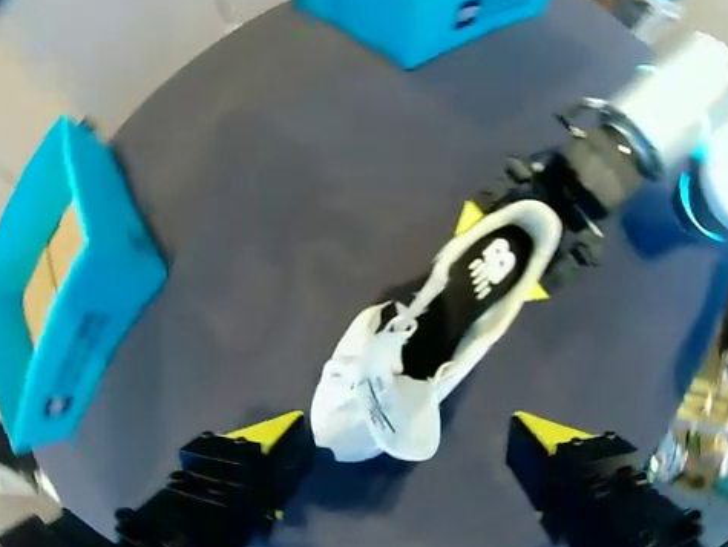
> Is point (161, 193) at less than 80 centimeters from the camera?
Yes.
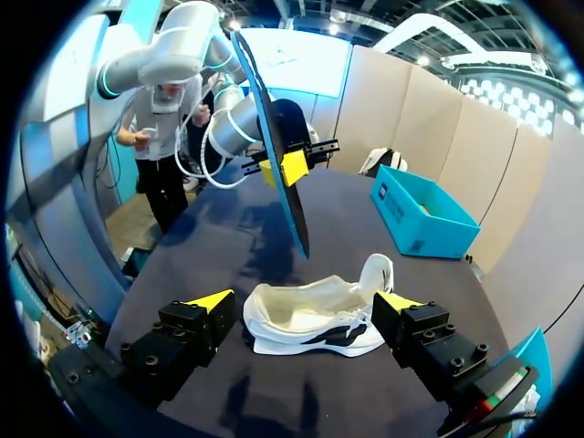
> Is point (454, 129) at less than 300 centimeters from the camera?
Yes.
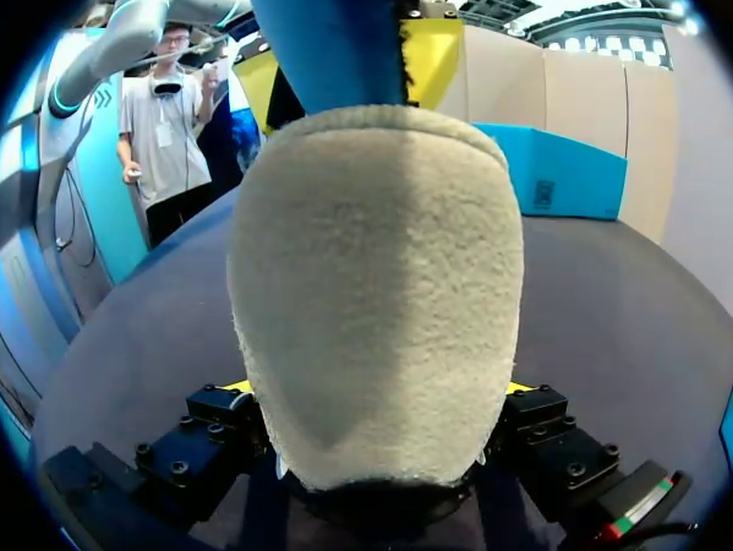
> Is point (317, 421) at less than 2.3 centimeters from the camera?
No.
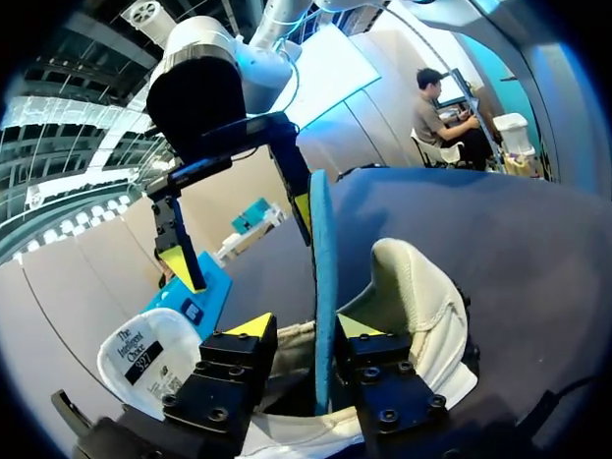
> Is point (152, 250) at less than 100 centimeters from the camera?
No.
